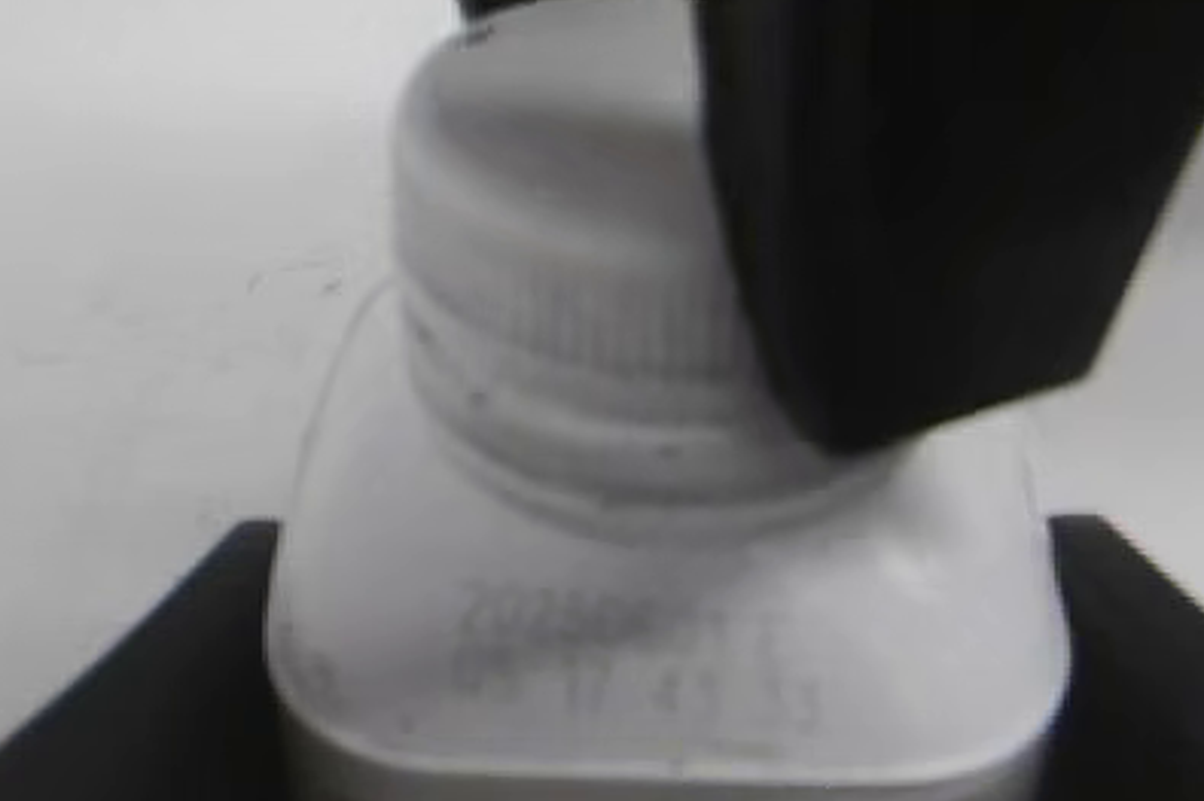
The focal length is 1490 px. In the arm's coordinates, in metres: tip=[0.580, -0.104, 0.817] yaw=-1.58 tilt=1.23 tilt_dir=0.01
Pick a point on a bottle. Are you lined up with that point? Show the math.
Bottle: pixel (666, 705)
Going straight down, the gripper lands at: (668, 639)
Gap right in the picture ≈ 0.000 m
Gap up in the picture ≈ -0.017 m
Picture right, in the arm's axes = (cos(yaw), sin(yaw)) = (cos(-1.58), sin(-1.58)) = (-0.009, -1.000)
Picture up, in the arm's axes = (-sin(yaw), cos(yaw)) = (1.000, -0.009)
Move = gap right × picture right + gap up × picture up = 0.000 × (-0.009, -1.000) + (-0.017) × (1.000, -0.009) = (-0.017, 0.000) m
Goal = tip + move = (0.580, -0.104) + (-0.017, 0.000) = (0.563, -0.104) m
Distance to move = √((-0.017)² + 0.000²) = 0.017 m
Lined up (within 0.02 m)? 0.017 < 0.02, so yes
